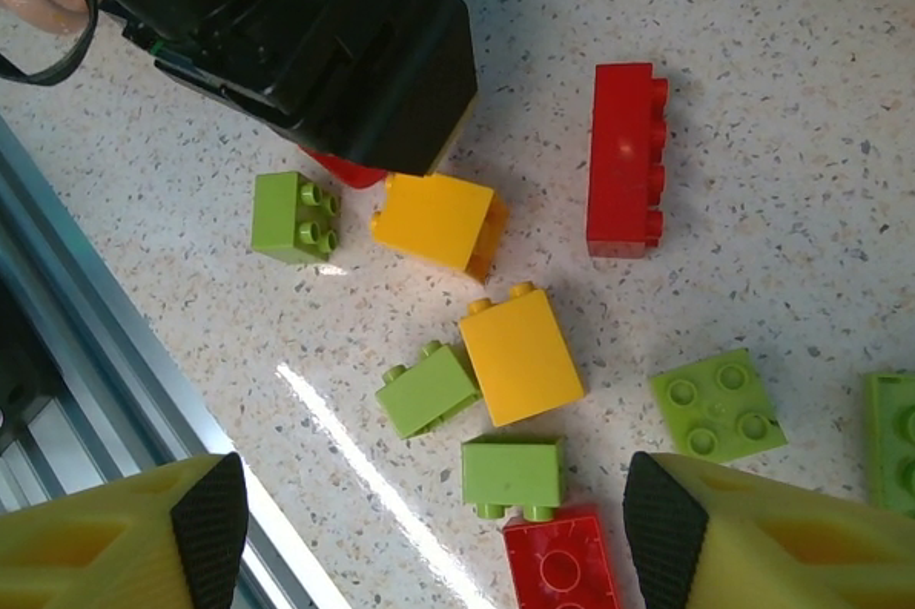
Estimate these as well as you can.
(1) How far forward of the tool tip is the yellow-orange brick located at (518, 355), along the tool axis? Round it. Answer in a sentence.
Solution: Counting only the direction the gripper points, the yellow-orange brick located at (518, 355) is ahead of the jaw tips by 10 cm.
(2) Hey, is the legos located at (717, 405) within 9 cm of your fingertips right now? Return a boolean.
Solution: False
(3) Is the gripper currently to the right of the yellow-orange brick located at (518, 355), so that it must move left? Return a boolean.
Solution: False
